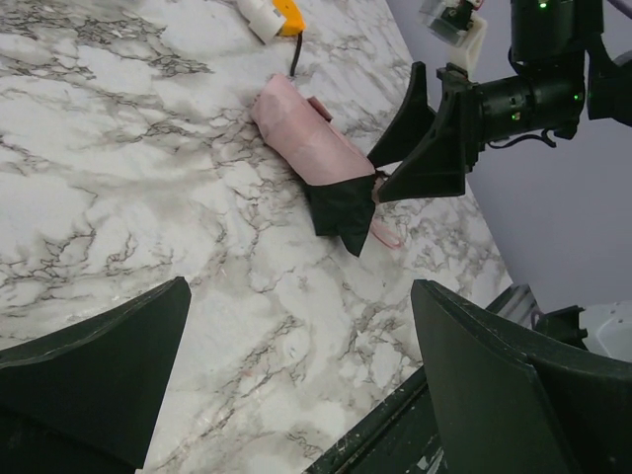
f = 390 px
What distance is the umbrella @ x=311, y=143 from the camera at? The distance between the lens and the umbrella @ x=311, y=143 is 38.3 centimeters.
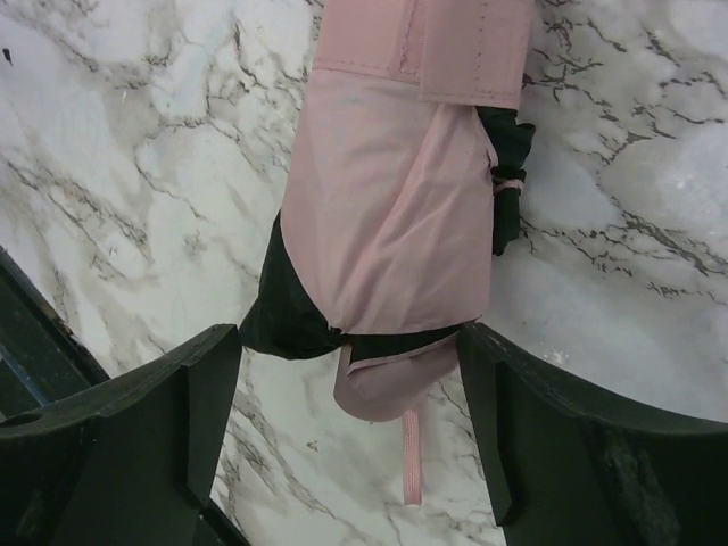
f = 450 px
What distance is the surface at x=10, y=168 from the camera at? The distance between the lens and the surface at x=10, y=168 is 29.5 centimeters.
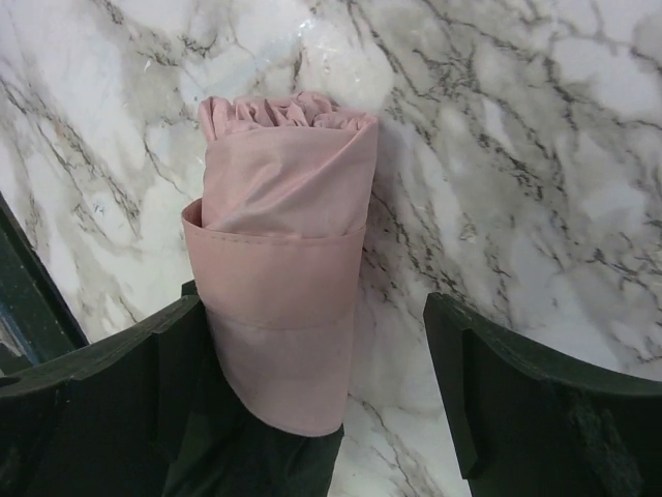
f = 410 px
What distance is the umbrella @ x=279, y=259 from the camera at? The distance between the lens and the umbrella @ x=279, y=259 is 12.3 centimeters.
